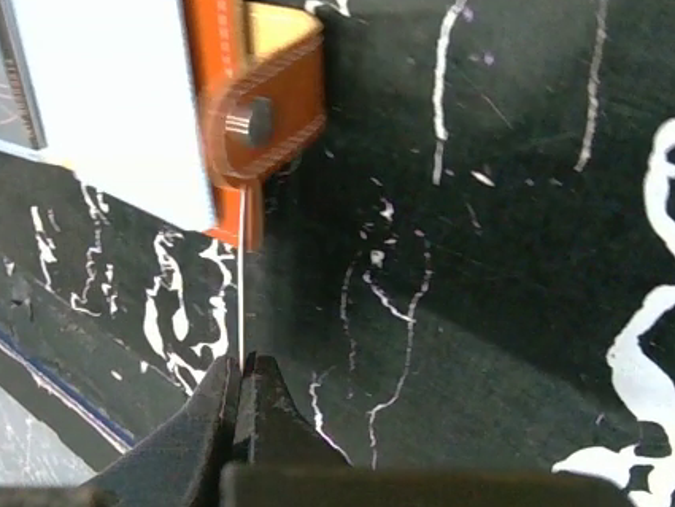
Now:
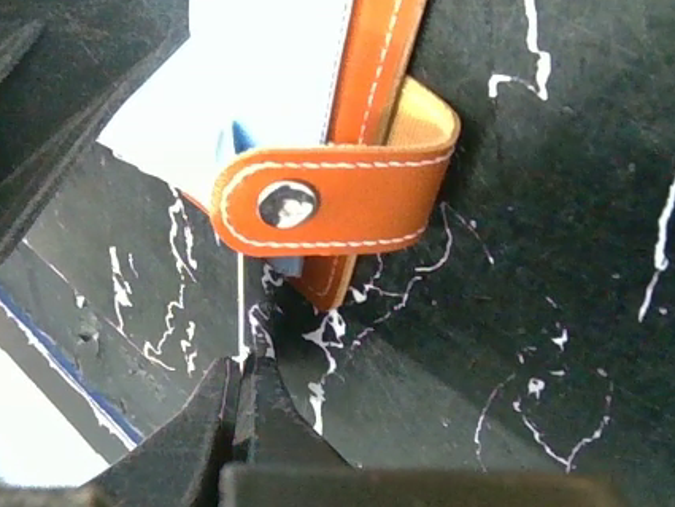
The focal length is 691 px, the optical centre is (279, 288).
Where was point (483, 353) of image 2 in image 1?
[337, 237]
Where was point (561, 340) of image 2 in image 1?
[388, 213]
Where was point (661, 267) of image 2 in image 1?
[442, 137]
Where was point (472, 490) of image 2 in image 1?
on the gripper
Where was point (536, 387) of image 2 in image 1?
[377, 257]
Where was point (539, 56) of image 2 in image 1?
out of view
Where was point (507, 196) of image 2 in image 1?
[333, 99]
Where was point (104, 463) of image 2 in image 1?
[46, 429]
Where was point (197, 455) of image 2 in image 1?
on the gripper
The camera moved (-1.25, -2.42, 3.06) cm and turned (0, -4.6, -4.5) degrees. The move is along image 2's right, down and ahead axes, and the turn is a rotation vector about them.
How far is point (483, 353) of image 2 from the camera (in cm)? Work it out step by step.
Match in image 1: (337, 237)
Lens distortion: small
With the camera's turn undone = (337, 237) rotated by (0, 4.6, 4.5) degrees = (397, 243)
Shift in y = 243 - 353 = -110 px
Pixels from centre = 243 - 288 = -45 px
Depth = (focal length * move down - pixels from centre * move ahead) / shift = (691 * (-2.42) - (-45) * 3.06) / (-110) = (-1672.22 - (-137.7)) / (-110) = -1534.52 / (-110) = 14.0 cm
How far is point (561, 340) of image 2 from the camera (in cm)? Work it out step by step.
Match in image 1: (388, 213)
Lens distortion: small
With the camera's turn undone = (388, 213) rotated by (0, 4.6, 4.5) degrees = (451, 223)
Shift in y = 223 - 340 = -117 px
Pixels from centre = 223 - 288 = -65 px
Depth = (focal length * move down - pixels from centre * move ahead) / shift = (691 * (-2.42) - (-65) * 3.06) / (-117) = (-1672.22 - (-198.9)) / (-117) = -1473.32 / (-117) = 12.6 cm
